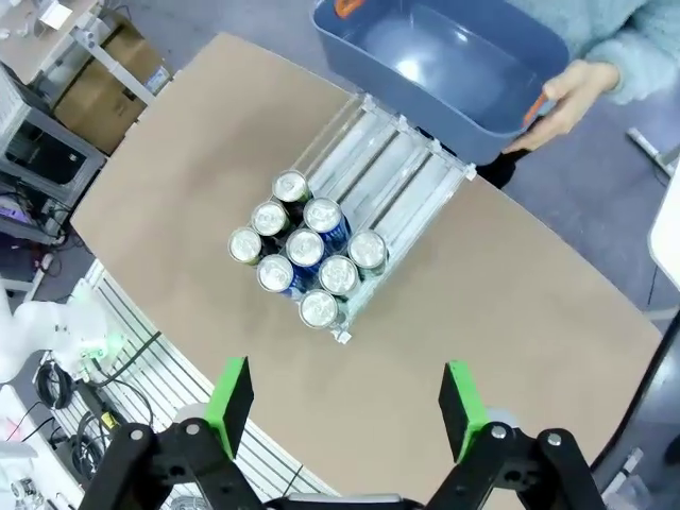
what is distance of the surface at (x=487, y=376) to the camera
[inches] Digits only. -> 23.5
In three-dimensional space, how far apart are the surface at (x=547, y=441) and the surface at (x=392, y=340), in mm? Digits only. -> 548
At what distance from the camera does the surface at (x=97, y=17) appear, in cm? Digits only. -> 150.2
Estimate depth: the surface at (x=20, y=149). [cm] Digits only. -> 146.0
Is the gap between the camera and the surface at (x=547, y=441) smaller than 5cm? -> Nope
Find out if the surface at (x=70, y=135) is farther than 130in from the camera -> Nope
